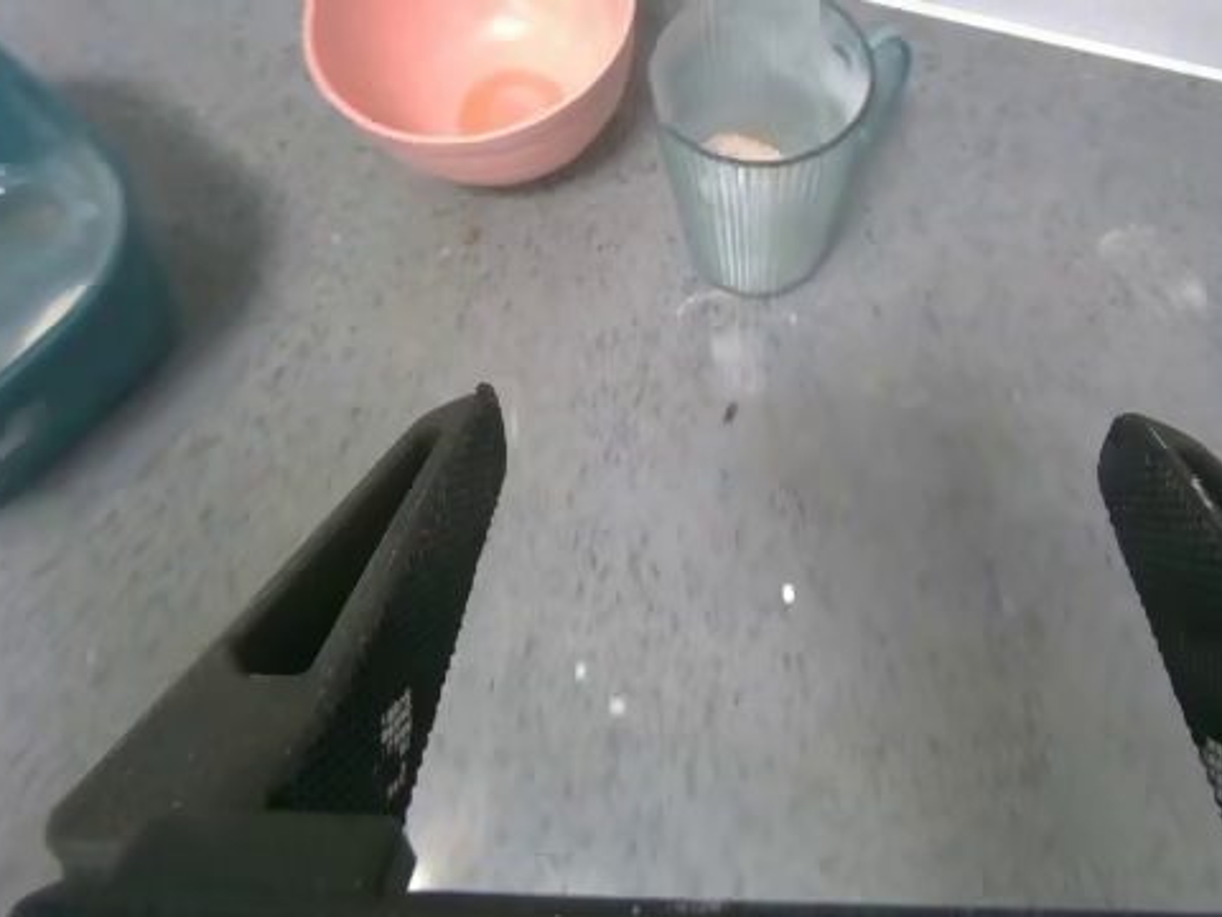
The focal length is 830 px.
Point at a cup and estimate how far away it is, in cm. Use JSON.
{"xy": [770, 113], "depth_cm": 35.2}
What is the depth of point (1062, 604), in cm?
34.8
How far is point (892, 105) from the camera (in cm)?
42.9
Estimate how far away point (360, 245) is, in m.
0.41
